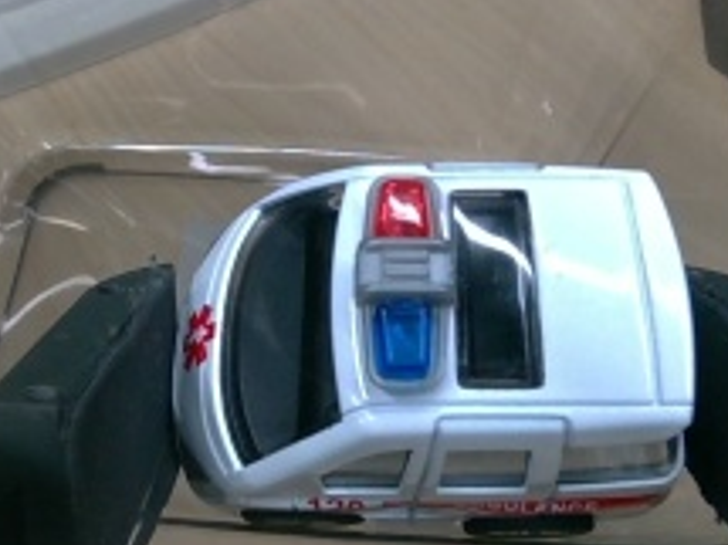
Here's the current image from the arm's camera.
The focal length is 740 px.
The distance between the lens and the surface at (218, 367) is 8.3cm.
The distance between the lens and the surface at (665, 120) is 27.4cm.
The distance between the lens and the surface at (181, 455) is 8.8cm.
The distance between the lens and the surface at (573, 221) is 8.3cm.
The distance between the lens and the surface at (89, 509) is 6.8cm.
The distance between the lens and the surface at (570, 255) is 8.1cm.
